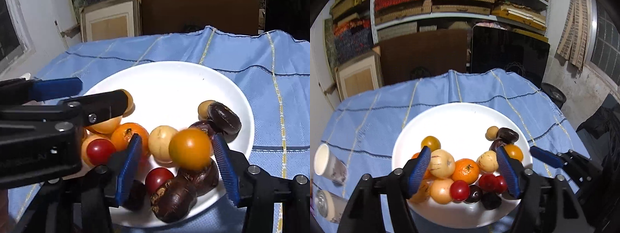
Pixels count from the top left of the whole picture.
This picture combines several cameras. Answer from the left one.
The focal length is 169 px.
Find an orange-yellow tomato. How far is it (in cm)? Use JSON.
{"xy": [190, 149], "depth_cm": 12.9}
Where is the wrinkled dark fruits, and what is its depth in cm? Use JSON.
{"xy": [175, 201], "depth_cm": 10.3}
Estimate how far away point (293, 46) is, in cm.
34.7
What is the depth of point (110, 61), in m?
0.409
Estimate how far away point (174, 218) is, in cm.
10.0
